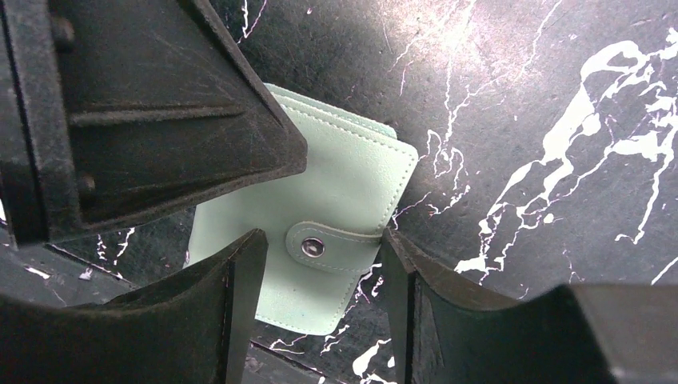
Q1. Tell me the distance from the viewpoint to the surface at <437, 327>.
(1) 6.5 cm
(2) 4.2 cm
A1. 1

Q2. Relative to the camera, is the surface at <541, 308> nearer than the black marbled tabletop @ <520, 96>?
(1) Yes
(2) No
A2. 1

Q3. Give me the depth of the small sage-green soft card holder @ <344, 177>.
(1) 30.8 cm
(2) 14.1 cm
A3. 2

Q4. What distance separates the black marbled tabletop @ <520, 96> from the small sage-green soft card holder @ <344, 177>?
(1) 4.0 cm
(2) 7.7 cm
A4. 2

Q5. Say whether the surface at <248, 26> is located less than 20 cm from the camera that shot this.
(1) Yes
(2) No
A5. 1

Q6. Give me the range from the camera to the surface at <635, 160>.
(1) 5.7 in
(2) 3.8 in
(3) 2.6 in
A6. 1

